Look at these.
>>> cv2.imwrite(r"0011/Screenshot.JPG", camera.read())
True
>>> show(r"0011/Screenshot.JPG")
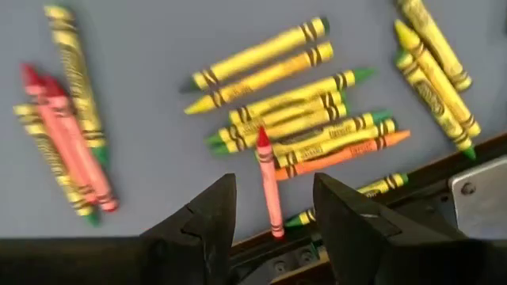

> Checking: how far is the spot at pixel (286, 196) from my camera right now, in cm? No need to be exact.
19
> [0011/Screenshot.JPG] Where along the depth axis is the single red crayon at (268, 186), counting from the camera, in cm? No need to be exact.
17
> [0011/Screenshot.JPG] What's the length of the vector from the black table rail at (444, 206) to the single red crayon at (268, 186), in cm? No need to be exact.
11
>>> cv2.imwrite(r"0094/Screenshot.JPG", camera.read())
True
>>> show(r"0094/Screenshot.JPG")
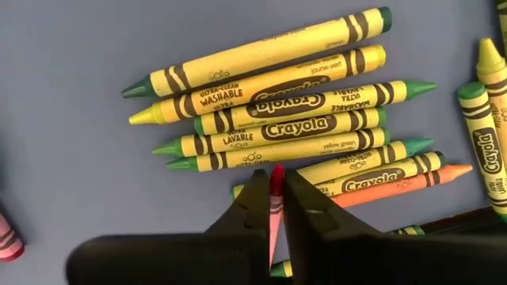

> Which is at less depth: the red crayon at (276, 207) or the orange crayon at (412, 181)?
red crayon
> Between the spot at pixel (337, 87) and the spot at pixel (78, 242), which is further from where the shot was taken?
spot at pixel (78, 242)
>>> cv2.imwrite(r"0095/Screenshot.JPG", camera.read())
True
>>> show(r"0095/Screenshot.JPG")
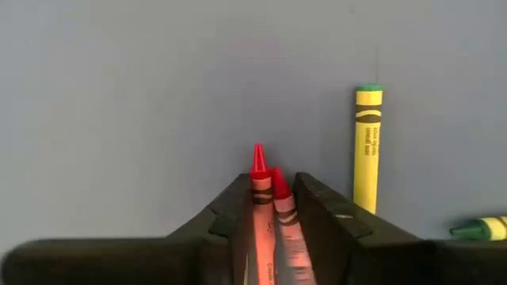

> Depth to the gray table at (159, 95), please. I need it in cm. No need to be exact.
10
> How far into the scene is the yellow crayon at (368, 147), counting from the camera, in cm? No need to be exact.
9
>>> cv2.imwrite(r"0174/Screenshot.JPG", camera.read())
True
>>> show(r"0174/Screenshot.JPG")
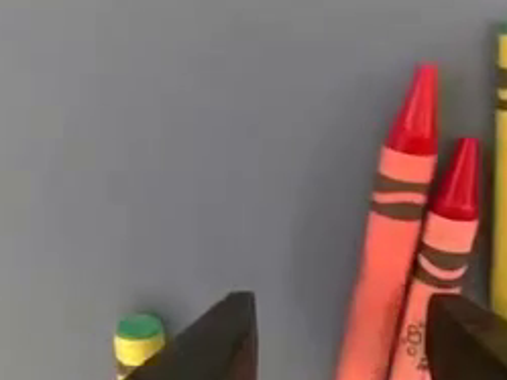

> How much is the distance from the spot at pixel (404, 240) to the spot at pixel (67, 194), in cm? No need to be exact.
6
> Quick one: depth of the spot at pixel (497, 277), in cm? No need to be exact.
11
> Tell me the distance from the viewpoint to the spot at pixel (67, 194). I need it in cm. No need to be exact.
12
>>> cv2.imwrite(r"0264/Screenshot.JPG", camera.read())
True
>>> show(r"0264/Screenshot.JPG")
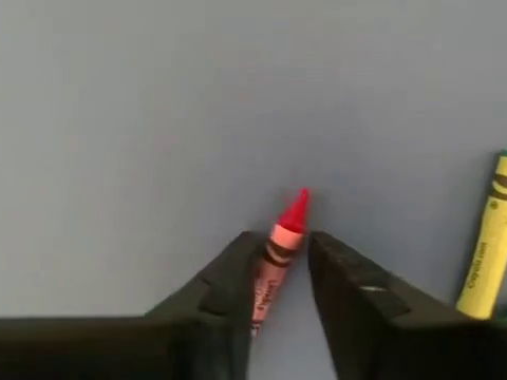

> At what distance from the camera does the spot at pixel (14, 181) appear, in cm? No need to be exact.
12
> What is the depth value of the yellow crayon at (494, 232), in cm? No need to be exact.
10
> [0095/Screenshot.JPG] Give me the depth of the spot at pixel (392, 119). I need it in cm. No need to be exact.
10
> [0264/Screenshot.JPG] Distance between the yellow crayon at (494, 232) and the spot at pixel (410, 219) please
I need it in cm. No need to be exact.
2
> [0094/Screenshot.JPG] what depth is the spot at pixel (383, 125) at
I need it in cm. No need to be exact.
11
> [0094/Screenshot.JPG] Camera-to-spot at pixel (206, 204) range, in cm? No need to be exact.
13
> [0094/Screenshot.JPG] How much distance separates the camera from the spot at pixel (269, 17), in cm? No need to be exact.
9
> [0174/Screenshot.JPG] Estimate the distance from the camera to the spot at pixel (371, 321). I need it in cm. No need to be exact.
11
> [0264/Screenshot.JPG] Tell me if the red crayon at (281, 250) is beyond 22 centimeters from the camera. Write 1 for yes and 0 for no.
0
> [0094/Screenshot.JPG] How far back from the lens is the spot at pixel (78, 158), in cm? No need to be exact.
11
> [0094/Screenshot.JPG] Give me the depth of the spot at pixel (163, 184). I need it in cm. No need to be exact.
12
